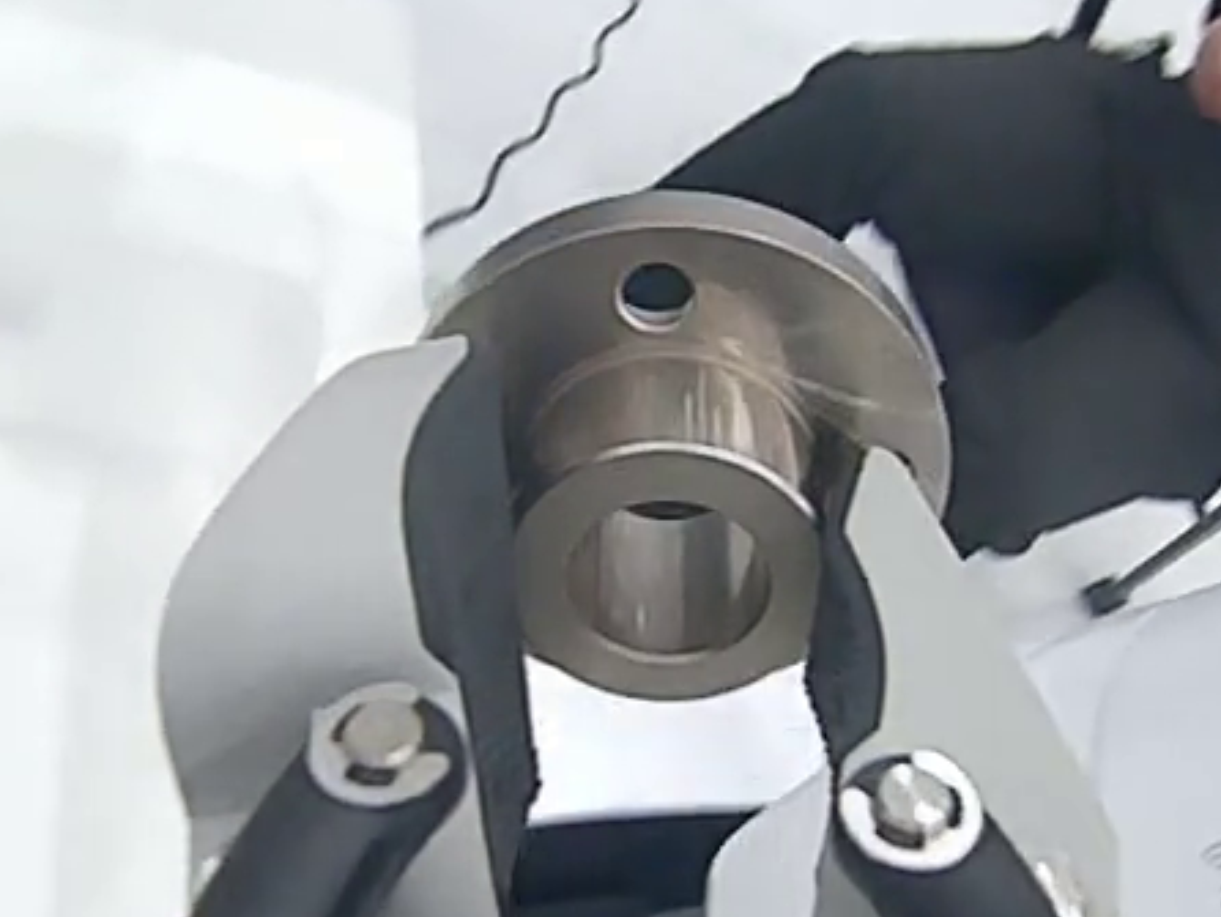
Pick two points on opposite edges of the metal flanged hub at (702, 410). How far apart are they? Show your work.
Real size ≈ 4.9 cm
Endpoints: (642, 199), (777, 667)
Apparent size = √((777 - 642)² + (667 - 199)²) = 487 px
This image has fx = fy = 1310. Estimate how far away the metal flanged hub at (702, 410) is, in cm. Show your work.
Depth = focal length × real size / apparent size = 1310 × 4.9 / 487 = 13.2 cm
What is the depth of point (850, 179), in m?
1.130
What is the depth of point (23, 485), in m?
0.401
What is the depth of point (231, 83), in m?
0.512
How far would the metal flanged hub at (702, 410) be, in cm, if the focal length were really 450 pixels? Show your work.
Depth = focal length × real size / apparent size = 450 × 4.9 / 487 = 4.5 cm
